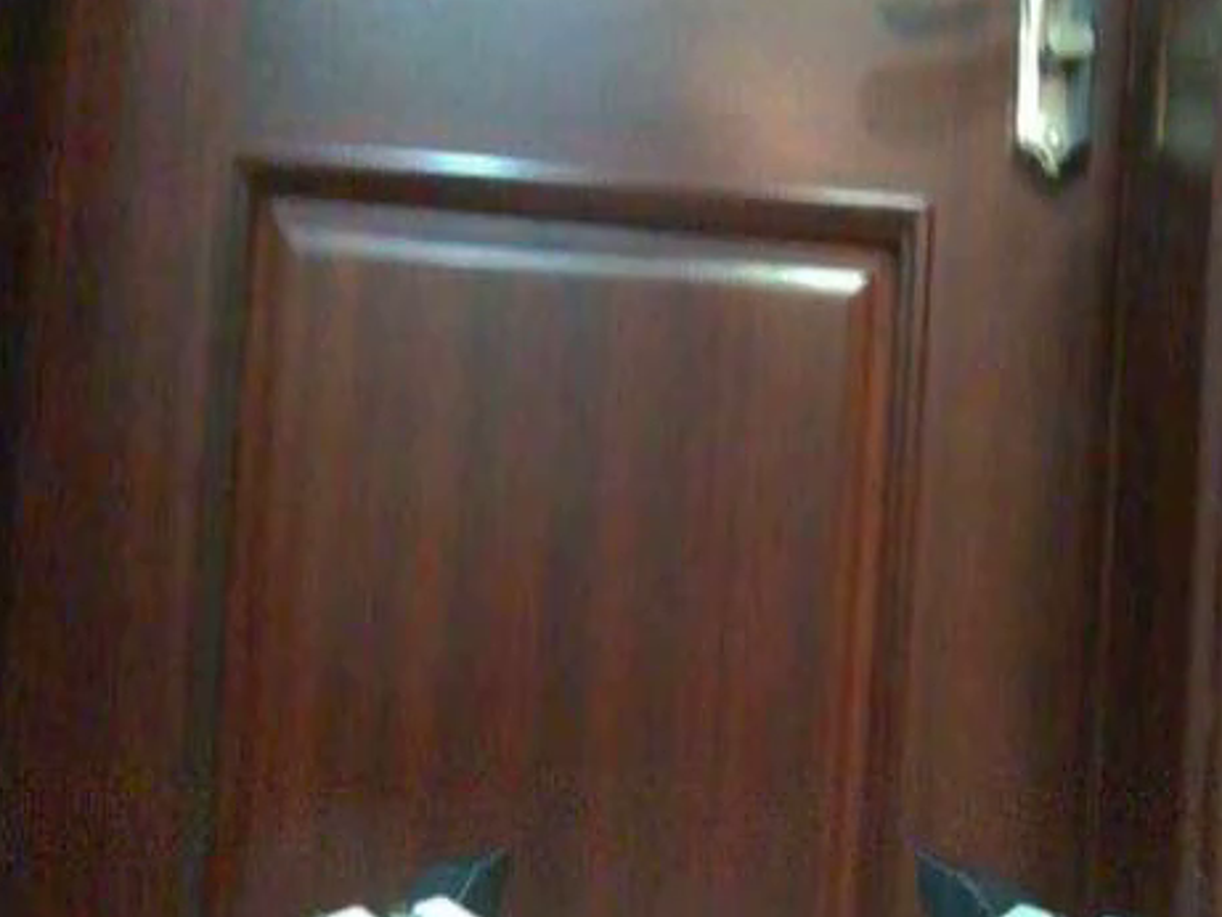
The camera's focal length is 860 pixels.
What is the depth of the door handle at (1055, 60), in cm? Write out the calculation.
Real size ≈ 4.3 cm
Opposite edges: (1020, 60), (1094, 62)
Apparent size = √((1094 - 1020)² + (62 - 60)²) = 74 px
Distance = focal length · real size / apparent size = 860 · 4.3 / 74 = 50.0 cm
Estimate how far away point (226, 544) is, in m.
0.557
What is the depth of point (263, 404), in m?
0.559
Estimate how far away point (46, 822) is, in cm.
55.1
